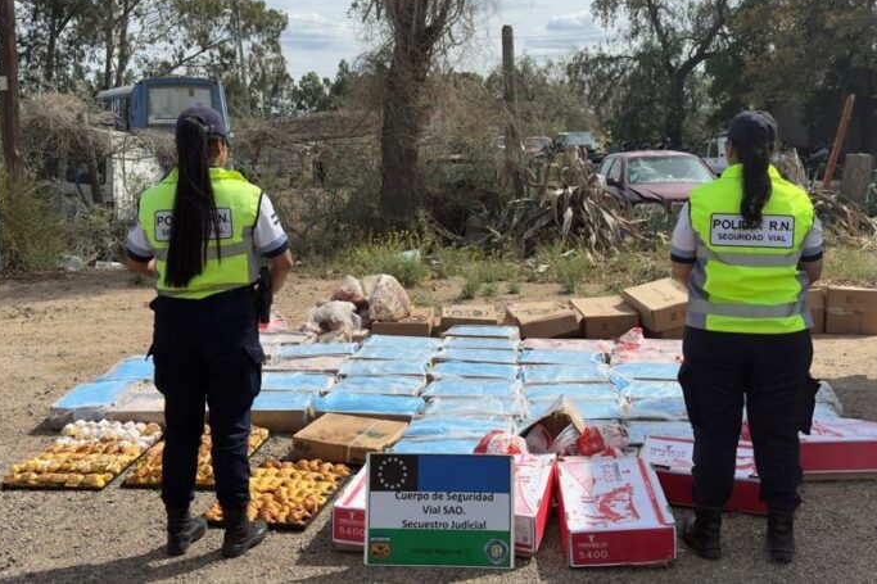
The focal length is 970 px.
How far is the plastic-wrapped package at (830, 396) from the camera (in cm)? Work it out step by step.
Edges: (826, 381), (826, 413)
Real span ≈ 20.1 cm
Span in the image = 413 − 381 = 32 px
Depth = focal length × real span / span in the image = 970 × 20.1 / 32 = 609.3 cm
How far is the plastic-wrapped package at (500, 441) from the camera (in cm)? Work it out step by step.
Edges: (473, 449), (528, 452)
Real span ≈ 27.0 cm
Span in the image = √((528 − 473)² + (452 − 449)²) = 55 px
Depth = focal length × real span / span in the image = 970 × 27.0 / 55 = 476.2 cm
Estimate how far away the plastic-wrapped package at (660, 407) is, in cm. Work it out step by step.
Edges: (628, 408), (685, 408)
Real span ≈ 34.2 cm
Span in the image = 685 − 628 = 57 px
Depth = focal length × real span / span in the image = 970 × 34.2 / 57 = 582.0 cm
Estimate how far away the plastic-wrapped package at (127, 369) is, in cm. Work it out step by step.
Edges: (101, 375), (153, 375)
Real span ≈ 36.0 cm
Span in the image = 153 − 101 = 52 px
Depth = focal length × real span / span in the image = 970 × 36.0 / 52 = 671.5 cm
